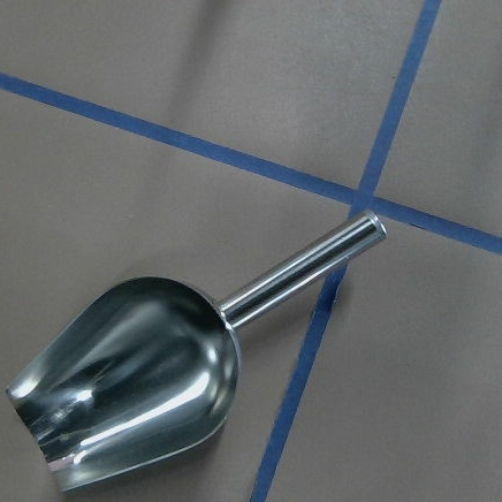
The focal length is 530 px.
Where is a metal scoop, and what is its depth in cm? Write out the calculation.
Pixel: (134, 385)
Edges: (33, 435), (384, 233)
Apparent span = √((384 − 33)² + (435 − 233)²) = 405 px
True span ≈ 23.9 cm
Depth = focal length × true span / apparent span = 530 × 23.9 / 405 = 31.3 cm
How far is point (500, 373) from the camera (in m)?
0.316
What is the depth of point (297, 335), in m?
0.326
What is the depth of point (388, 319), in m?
0.323
